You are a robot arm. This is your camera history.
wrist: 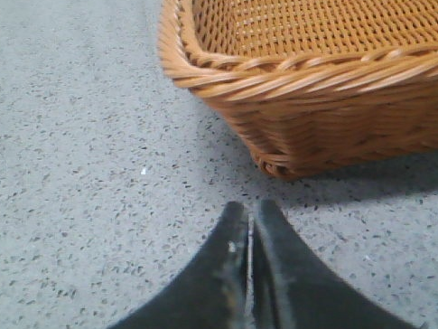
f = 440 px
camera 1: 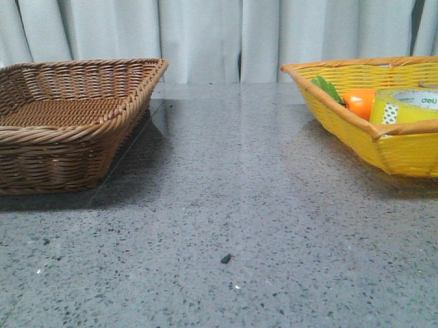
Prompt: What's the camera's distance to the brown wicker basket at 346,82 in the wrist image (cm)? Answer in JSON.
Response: {"estimate_cm": 13.1}

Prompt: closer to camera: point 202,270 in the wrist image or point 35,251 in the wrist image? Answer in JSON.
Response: {"estimate": "point 202,270 in the wrist image"}

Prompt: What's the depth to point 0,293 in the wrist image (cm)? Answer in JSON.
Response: {"estimate_cm": 17.2}

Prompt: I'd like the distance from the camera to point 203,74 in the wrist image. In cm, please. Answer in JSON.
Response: {"estimate_cm": 13.8}

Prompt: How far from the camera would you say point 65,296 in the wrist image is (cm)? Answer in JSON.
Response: {"estimate_cm": 16.7}

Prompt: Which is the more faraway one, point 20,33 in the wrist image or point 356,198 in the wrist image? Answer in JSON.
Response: {"estimate": "point 20,33 in the wrist image"}

